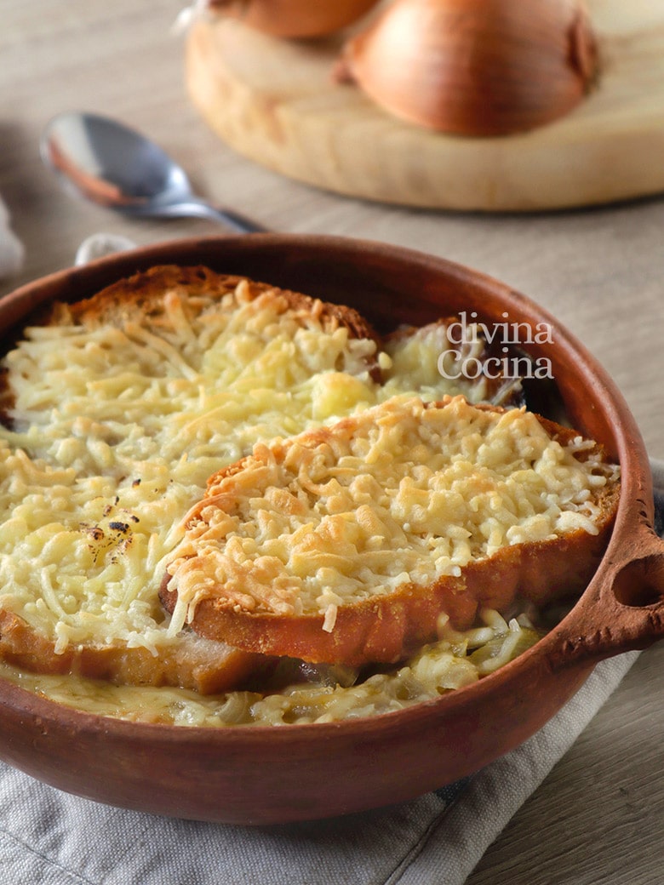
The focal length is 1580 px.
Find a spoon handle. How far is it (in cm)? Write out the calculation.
Location: (219, 216)
Endpoints: (174, 204), (265, 230)
Size in the image = sqrt((265 - 174)^2 + (230 - 204)^2) = 95 px
Actual size: about 3.1 cm
Distance from the camera = focal length * actual size / size in the image = 1580 * 3.1 / 95 = 51.6 cm
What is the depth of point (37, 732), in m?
0.315
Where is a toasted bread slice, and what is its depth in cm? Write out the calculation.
Location: (392, 531)
Endpoints: (164, 584), (615, 478)
Size in the image = sqrt((615 - 164)^2 + (584 - 478)^2) = 463 px
Actual size: about 10.0 cm
Distance from the camera = focal length * actual size / size in the image = 1580 * 10.0 / 463 = 34.1 cm
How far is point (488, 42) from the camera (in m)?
0.493
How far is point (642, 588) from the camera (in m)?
0.332
